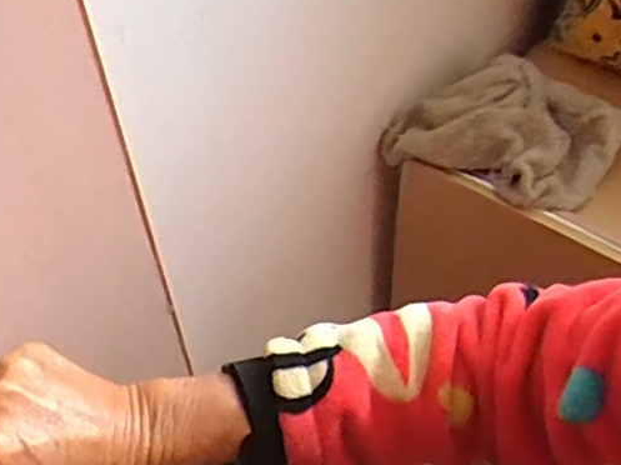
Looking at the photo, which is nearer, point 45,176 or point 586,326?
point 586,326

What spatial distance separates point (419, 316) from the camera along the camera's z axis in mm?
420

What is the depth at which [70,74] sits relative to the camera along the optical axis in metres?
0.385

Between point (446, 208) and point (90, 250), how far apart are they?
391 mm

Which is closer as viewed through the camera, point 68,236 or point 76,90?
point 76,90

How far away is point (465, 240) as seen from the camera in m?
0.763

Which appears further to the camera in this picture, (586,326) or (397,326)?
(397,326)

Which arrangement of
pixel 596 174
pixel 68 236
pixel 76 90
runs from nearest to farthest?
pixel 76 90 → pixel 68 236 → pixel 596 174

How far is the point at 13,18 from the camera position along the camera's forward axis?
34.8 centimetres

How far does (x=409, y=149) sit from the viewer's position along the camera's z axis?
0.713 m

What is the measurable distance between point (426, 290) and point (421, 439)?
45.5 cm

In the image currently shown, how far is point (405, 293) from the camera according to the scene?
87.1 cm

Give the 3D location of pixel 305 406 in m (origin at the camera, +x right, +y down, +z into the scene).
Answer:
(-0.003, 0.090, 0.379)

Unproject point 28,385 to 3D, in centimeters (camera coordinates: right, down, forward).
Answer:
(-12.8, 6.9, 34.1)

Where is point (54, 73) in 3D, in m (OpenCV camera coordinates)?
(-0.126, -0.078, 0.377)

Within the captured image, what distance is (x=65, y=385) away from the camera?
360 mm

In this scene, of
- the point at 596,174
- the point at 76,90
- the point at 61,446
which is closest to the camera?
the point at 61,446

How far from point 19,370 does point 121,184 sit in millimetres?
148

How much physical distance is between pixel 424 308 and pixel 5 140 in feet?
0.786

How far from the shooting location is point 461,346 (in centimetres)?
40.1

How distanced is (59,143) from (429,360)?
229mm

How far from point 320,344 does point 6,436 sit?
16.0cm

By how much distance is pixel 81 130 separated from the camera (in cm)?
41.0
